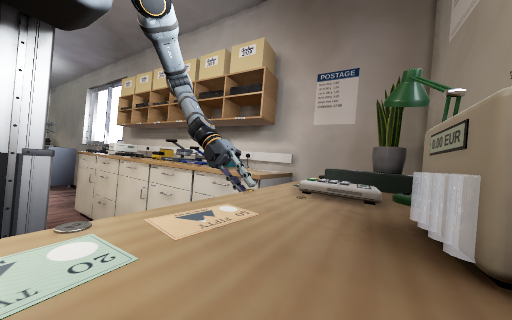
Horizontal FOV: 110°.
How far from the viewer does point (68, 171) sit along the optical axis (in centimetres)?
389.3

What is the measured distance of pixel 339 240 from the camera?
0.639 feet

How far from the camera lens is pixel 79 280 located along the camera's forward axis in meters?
0.10

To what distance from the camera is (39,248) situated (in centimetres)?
13.3

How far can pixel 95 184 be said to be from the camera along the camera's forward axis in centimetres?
214.5

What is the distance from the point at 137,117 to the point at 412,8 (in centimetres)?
299.3

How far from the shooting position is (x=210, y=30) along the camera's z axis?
6.953 feet

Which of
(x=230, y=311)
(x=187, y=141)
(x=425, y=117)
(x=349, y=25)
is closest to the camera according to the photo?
(x=230, y=311)

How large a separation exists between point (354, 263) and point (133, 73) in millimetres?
3806

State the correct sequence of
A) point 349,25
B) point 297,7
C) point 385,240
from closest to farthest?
point 385,240 → point 349,25 → point 297,7

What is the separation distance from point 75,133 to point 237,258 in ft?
18.88

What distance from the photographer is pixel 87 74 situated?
12.848ft

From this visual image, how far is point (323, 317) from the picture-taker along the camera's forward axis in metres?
0.09

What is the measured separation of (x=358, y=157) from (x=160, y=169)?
157.8 centimetres

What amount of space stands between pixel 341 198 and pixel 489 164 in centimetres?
34.3

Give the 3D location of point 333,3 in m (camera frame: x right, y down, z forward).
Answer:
(0.623, -1.259, 1.447)

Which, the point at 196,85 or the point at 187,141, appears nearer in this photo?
the point at 196,85

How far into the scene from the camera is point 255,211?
278 mm

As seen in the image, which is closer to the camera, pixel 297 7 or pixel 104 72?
pixel 297 7

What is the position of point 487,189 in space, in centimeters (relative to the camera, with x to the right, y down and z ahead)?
(17.5, 2.2, 13.6)

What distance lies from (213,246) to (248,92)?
1512 millimetres

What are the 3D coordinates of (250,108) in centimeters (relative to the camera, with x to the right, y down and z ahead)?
(-5.5, -51.4, 179.3)

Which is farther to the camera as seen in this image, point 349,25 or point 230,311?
point 349,25
